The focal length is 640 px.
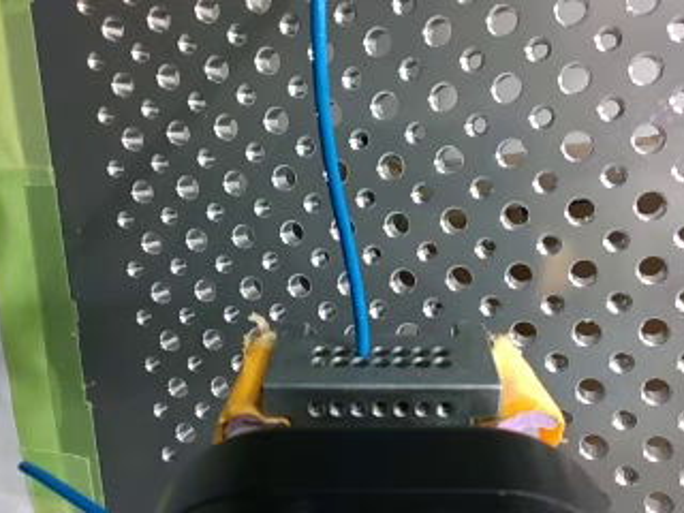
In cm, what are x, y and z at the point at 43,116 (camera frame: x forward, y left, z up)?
(26.3, 11.8, 5.5)

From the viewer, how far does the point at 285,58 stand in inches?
8.85

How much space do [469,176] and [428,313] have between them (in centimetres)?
5.0

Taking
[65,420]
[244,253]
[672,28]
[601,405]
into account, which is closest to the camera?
[672,28]

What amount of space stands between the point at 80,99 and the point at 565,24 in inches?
7.05

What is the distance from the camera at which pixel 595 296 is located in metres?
0.205

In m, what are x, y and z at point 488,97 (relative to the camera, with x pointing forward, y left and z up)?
(0.205, -0.047, 0.051)

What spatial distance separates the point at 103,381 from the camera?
279mm

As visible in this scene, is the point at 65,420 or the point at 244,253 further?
the point at 65,420

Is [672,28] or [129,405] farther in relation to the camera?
[129,405]

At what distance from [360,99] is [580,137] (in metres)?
0.073

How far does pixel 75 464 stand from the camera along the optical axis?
29.4 cm

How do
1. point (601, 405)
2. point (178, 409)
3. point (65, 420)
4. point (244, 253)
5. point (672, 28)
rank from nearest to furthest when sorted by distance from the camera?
point (672, 28) < point (601, 405) < point (244, 253) < point (178, 409) < point (65, 420)

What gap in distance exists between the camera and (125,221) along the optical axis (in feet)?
0.854

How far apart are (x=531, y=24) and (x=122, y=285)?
18.2 centimetres

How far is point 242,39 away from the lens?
229mm

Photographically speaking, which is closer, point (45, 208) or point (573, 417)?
point (573, 417)

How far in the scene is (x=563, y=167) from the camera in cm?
20.1

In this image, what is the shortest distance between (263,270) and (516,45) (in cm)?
11.7

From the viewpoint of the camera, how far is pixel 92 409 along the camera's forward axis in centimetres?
28.4

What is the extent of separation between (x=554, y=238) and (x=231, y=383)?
136 mm

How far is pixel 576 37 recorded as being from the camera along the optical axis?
19.3 cm

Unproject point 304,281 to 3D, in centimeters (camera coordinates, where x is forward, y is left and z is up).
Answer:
(24.4, 1.4, -0.9)
